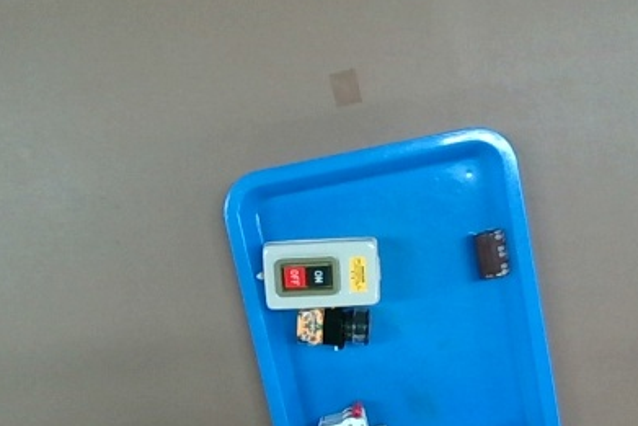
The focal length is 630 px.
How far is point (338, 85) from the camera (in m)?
0.57
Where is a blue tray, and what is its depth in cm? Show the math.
Position in the image: (452, 371)
Edge pixels: (257, 353), (537, 296)
Apparent size = sqrt((537 - 257)**2 + (353 - 296)**2) = 286 px
Real size ~ 25.9 cm
Depth = focal length * real size / apparent size = 630 * 25.9 / 286 = 57.1 cm
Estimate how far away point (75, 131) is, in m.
0.57
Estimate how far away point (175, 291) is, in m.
0.59
